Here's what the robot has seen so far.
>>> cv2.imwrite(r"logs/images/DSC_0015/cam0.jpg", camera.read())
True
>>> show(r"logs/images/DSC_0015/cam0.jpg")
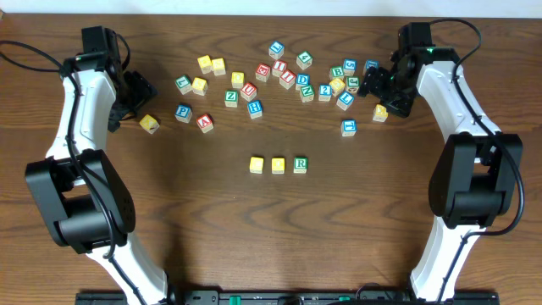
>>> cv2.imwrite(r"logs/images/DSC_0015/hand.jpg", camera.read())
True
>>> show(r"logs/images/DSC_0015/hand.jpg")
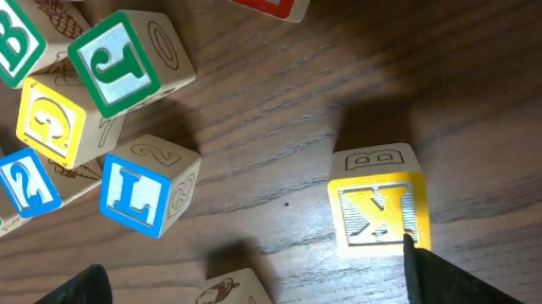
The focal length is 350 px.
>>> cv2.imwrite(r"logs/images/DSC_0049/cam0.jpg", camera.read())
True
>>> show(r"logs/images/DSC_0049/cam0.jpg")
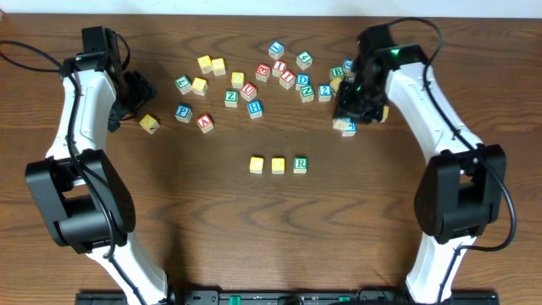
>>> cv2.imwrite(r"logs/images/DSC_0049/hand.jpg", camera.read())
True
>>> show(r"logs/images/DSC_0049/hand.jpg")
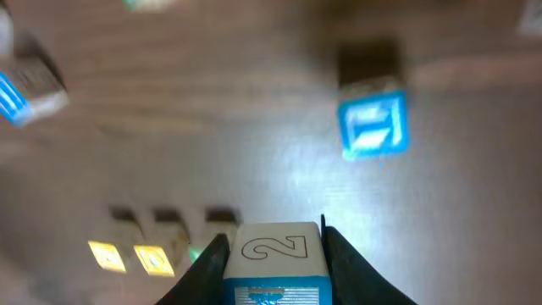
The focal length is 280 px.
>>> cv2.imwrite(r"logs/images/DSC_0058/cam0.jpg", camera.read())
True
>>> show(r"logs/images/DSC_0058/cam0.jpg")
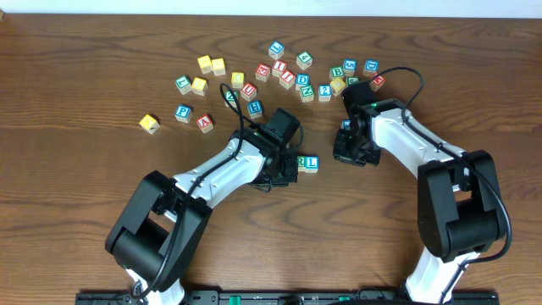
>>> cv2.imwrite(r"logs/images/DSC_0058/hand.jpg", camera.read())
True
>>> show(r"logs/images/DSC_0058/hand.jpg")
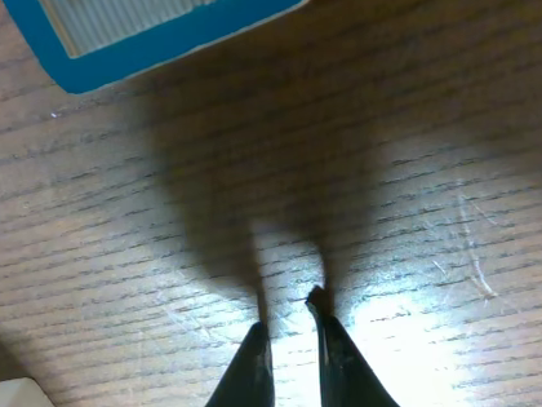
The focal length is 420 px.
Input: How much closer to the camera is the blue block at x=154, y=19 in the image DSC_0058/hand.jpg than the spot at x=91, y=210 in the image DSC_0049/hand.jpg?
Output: 229 mm
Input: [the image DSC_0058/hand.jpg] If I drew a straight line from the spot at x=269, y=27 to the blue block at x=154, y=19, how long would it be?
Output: About 32 mm
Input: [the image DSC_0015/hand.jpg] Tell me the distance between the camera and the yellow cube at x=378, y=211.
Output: About 115 mm
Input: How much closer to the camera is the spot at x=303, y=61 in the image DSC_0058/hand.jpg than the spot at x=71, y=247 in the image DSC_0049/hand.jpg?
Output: 242 mm
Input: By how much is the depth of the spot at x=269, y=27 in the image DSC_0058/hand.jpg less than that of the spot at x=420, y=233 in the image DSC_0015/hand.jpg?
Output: 44 mm
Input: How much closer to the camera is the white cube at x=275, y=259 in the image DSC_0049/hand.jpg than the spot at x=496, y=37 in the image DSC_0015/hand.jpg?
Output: 38 mm
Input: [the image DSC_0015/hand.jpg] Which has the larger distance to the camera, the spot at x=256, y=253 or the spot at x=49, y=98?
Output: The spot at x=256, y=253
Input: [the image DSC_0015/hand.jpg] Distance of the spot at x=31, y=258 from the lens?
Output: About 209 mm
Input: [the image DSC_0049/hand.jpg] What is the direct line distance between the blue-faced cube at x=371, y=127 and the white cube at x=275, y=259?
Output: About 82 mm
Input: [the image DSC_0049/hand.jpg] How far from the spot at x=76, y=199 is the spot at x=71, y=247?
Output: About 85 mm
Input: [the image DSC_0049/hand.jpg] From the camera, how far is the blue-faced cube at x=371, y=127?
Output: About 131 mm
